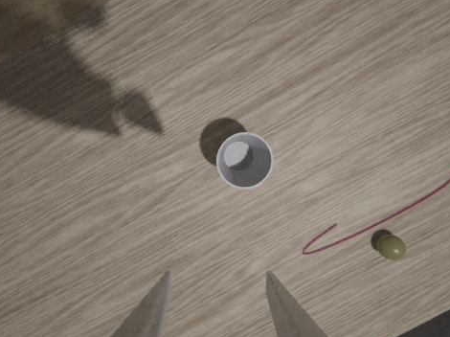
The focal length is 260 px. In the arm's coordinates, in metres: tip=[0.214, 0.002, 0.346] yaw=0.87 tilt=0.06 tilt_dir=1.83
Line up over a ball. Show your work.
Ball: at (391, 247)
Where the gripper would land: (212, 181)
Gap right in the image ≈ 0.298 m
Gap up in the image ≈ -0.107 m
Image right, in the arm's axes = (cos(yaw), sin(yaw)) = (cos(0.87), sin(0.87)) = (0.645, 0.764)
Image up, in the arm's axes = (-sin(yaw), cos(yaw)) = (-0.764, 0.645)
Move = gap right × image right + gap up × image up = 0.298 × (0.645, 0.764) + (-0.107) × (-0.764, 0.645) = (0.274, 0.159) m
Target = tip + move = (0.214, 0.002) + (0.274, 0.159) = (0.488, 0.161) m
Distance to move = √(0.274² + 0.159²) = 0.317 m
Lined up before the move (within 0.02 m)? 0.317 ≥ 0.02, so no
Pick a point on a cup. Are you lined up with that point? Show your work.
Cup: at (244, 160)
Where the gripper would land: (212, 181)
Gap right in the image ≈ 0.055 m
Gap up in the image ≈ 0.037 m
Image right, in the arm's axes = (cos(yaw), sin(yaw)) = (cos(0.87), sin(0.87)) = (0.645, 0.764)
Image up, in the arm's axes = (-sin(yaw), cos(yaw)) = (-0.764, 0.645)
Move = gap right × image right + gap up × image up = 0.055 × (0.645, 0.764) + 0.037 × (-0.764, 0.645) = (0.007, 0.066) m
Target = tip + move = (0.214, 0.002) + (0.007, 0.066) = (0.221, 0.068) m
Distance to move = √(0.007² + 0.066²) = 0.066 m
Lined up (within 0.02 m)? 0.066 ≥ 0.02, so no
